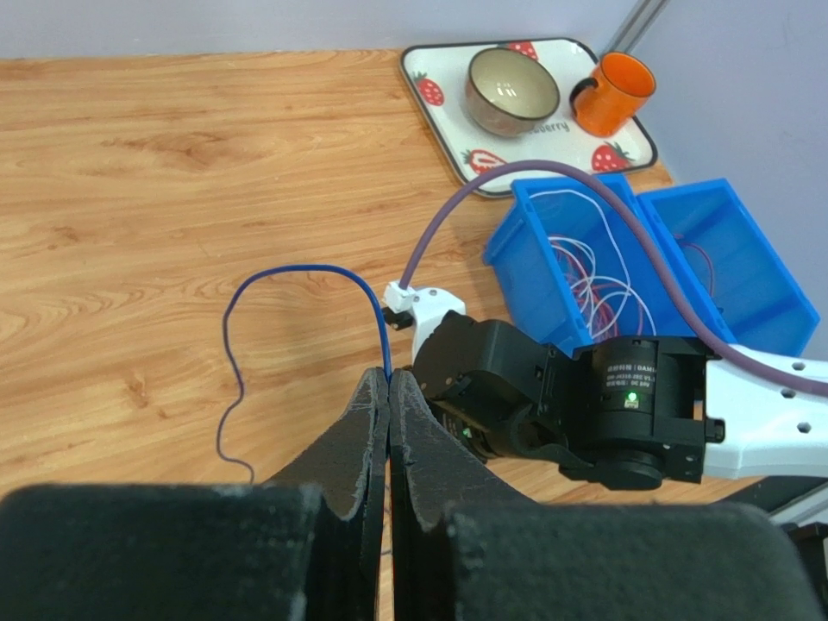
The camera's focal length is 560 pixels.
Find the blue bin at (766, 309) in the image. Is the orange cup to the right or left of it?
left
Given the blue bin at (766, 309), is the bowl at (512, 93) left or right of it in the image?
left
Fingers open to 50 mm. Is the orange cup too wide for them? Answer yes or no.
yes
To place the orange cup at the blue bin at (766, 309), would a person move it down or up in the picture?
down
